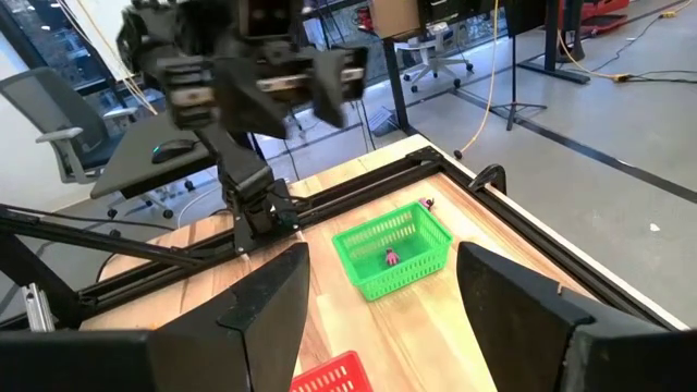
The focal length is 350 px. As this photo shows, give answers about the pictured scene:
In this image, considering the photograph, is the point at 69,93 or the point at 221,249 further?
the point at 69,93

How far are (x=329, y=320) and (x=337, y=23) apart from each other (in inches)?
126.00

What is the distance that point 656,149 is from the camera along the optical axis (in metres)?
1.898

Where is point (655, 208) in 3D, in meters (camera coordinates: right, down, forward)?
(1.363, 0.060, 1.584)

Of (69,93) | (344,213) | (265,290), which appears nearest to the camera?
(265,290)

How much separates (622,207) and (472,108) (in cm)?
146.5

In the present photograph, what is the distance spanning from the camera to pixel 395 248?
0.578 m

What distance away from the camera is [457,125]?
2.676m

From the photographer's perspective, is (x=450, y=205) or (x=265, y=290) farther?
(x=450, y=205)

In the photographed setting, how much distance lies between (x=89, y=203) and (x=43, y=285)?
3.017m

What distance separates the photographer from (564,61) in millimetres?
3077

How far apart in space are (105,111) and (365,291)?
3.186 m

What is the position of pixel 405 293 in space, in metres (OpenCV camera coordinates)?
(0.071, 0.139, 0.498)

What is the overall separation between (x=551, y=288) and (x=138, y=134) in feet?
4.879

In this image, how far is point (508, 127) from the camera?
2.457 metres

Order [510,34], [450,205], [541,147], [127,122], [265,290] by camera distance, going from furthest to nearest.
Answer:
[510,34], [127,122], [541,147], [450,205], [265,290]

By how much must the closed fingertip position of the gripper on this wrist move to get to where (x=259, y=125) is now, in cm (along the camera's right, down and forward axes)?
(-8.3, -7.2, 16.0)

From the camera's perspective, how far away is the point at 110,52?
255.4cm

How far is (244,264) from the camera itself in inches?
25.18

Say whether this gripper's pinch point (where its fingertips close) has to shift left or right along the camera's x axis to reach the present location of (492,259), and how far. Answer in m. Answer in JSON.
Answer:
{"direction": "right", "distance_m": 0.024}

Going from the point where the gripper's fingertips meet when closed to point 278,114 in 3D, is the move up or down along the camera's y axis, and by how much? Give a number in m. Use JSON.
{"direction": "up", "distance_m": 0.077}

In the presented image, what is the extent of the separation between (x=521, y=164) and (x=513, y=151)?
15.3cm

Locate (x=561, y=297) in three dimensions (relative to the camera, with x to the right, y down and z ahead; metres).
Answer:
(0.040, 0.020, 0.068)

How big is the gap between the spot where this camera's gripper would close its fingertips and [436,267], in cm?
42.9

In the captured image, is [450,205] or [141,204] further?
[141,204]

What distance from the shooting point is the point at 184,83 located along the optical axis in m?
0.279

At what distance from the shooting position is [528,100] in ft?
8.952
